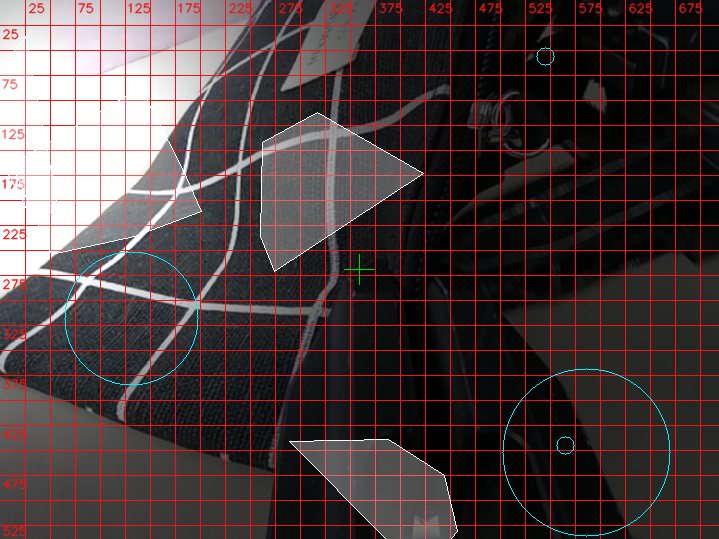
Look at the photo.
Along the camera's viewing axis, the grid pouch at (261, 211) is 142 mm out.
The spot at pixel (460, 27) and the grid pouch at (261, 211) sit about 65 mm from each other.
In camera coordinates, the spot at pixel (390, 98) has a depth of 119 mm.
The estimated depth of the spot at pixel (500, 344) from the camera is 69 mm.
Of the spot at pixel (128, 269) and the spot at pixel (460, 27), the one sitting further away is the spot at pixel (128, 269).
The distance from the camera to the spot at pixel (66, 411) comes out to 145 mm.
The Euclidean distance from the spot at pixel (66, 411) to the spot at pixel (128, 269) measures 40 mm.
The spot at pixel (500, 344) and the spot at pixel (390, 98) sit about 68 mm from each other.
